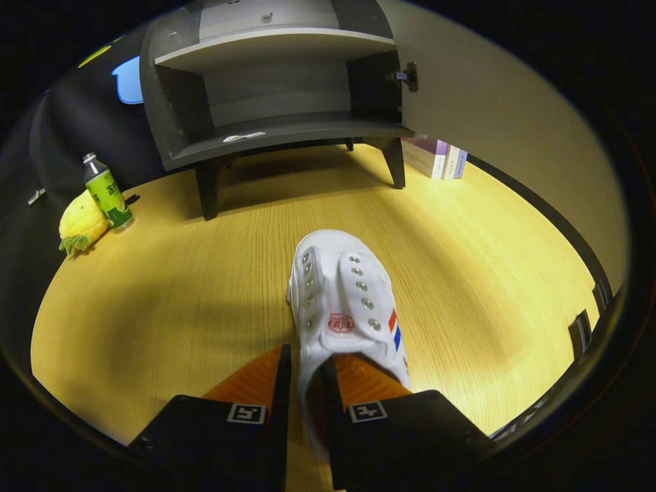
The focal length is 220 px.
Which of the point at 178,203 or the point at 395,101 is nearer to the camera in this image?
the point at 395,101

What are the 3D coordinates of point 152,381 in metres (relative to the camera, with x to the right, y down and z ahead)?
(-0.173, 0.157, 0.130)

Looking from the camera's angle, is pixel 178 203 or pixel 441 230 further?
pixel 178 203

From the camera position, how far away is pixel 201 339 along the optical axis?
0.584 ft

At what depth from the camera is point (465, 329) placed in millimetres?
184

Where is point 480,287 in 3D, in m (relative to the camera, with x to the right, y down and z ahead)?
(0.188, 0.054, 0.223)

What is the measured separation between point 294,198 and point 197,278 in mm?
216

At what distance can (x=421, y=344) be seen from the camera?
177mm

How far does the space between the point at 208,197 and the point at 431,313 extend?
1.181ft

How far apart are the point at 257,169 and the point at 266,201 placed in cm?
17.4

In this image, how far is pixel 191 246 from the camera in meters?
0.28

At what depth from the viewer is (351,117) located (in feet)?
1.18

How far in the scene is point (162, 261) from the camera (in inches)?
10.27

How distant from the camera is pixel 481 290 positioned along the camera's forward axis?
219 millimetres

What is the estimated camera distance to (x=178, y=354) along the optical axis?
0.527ft

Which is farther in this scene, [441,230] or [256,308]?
[441,230]

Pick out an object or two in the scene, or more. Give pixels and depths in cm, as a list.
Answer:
- wood floor [190,301]: 21.2 cm

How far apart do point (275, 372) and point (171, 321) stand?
0.561ft
